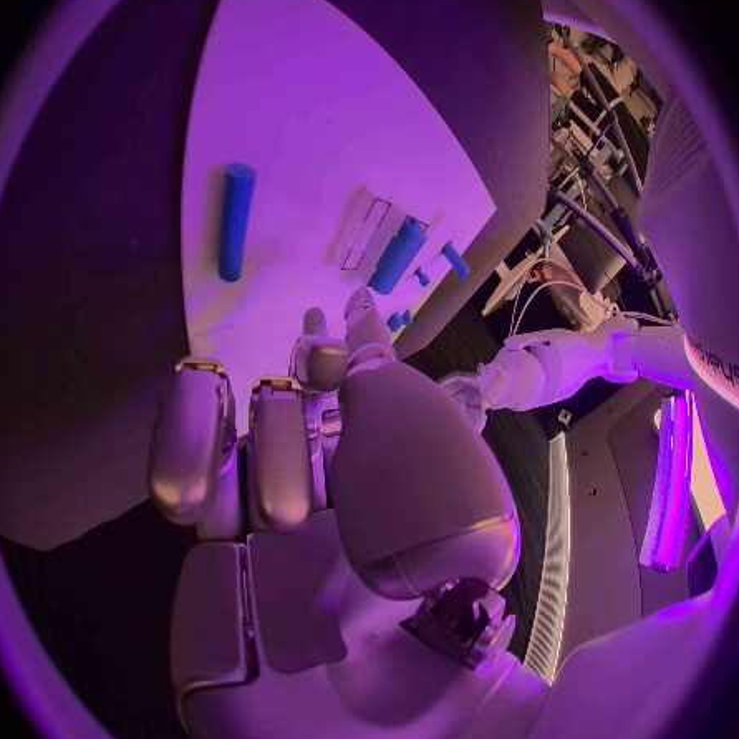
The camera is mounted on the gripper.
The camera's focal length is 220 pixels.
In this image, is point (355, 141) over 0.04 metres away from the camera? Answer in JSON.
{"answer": true}
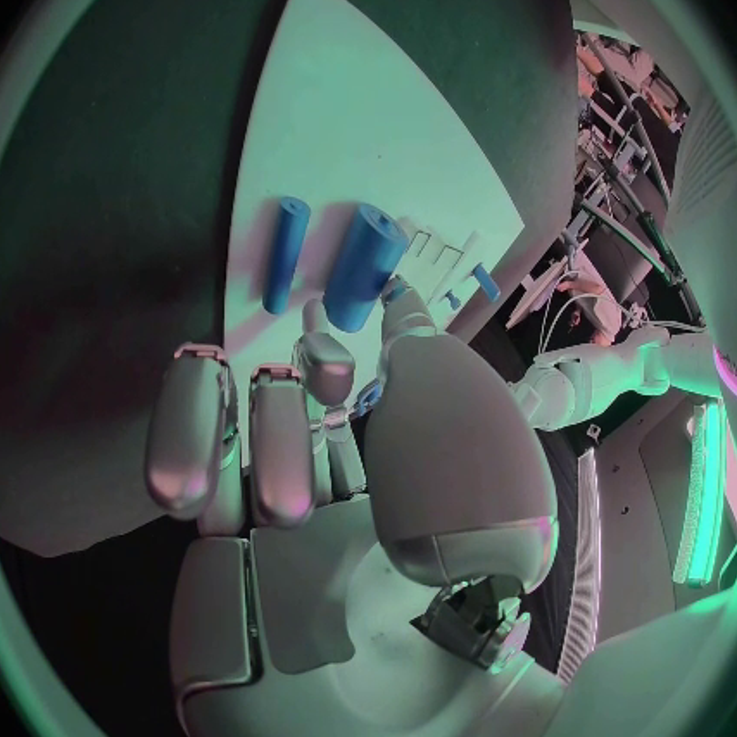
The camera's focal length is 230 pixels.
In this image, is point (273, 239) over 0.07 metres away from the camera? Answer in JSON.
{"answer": true}
